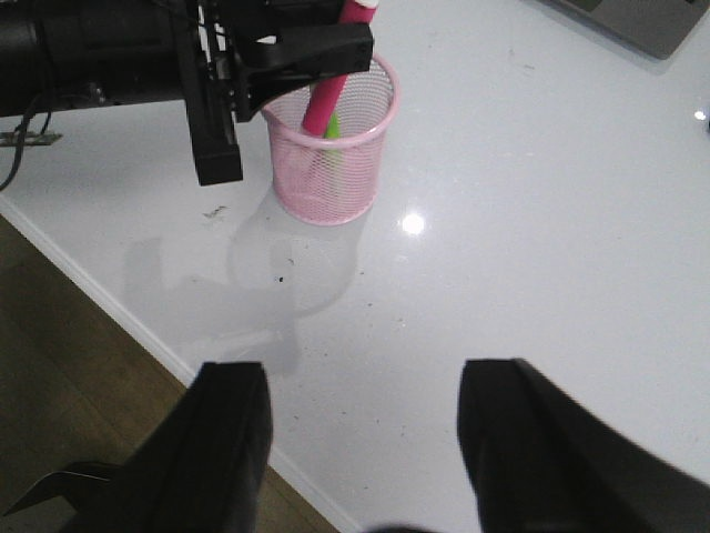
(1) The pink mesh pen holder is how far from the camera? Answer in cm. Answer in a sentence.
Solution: That's 36.0 centimetres.
